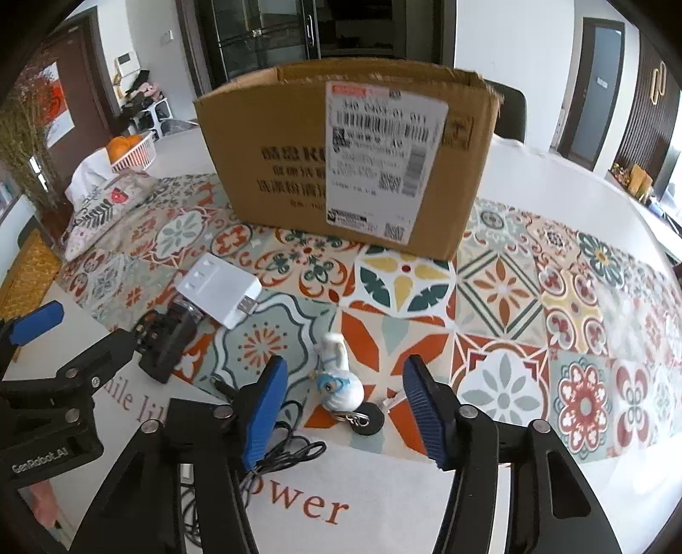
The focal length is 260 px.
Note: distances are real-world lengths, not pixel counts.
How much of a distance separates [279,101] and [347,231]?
0.129 metres

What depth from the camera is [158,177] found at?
412 mm

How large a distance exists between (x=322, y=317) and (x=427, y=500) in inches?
6.07

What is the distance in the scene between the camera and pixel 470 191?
0.158 meters

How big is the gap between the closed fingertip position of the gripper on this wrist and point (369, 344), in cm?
6.1

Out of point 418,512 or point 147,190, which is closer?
point 418,512

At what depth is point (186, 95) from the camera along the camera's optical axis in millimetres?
1189

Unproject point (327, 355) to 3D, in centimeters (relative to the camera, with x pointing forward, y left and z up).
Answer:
(16.2, 1.1, -3.9)

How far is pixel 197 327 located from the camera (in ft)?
0.661

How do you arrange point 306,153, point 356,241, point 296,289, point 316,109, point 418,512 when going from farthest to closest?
1. point 356,241
2. point 296,289
3. point 306,153
4. point 316,109
5. point 418,512

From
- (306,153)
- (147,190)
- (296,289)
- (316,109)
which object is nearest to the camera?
(316,109)

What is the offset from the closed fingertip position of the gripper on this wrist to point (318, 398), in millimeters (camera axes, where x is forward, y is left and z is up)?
(38, 19, -34)

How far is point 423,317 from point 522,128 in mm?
690

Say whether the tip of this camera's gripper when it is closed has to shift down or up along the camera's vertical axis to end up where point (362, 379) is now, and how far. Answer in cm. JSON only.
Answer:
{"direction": "down", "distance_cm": 2.2}

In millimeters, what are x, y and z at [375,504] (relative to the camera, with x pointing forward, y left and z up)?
(124, -19, -131)

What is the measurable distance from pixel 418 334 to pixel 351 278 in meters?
0.074

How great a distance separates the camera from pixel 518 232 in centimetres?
24.8

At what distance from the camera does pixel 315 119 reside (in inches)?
5.85

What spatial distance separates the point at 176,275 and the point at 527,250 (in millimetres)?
380

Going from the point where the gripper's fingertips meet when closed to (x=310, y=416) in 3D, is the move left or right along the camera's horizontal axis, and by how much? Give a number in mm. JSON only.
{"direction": "left", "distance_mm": 24}

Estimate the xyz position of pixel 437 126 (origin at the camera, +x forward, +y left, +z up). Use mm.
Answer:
(128, -56, 100)

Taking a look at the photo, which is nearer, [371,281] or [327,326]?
[327,326]

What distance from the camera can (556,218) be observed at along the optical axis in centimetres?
26.4

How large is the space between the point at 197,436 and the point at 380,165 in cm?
18.2

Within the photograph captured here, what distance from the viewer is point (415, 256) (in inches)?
9.18

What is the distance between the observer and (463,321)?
192mm

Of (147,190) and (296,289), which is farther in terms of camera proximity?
(147,190)
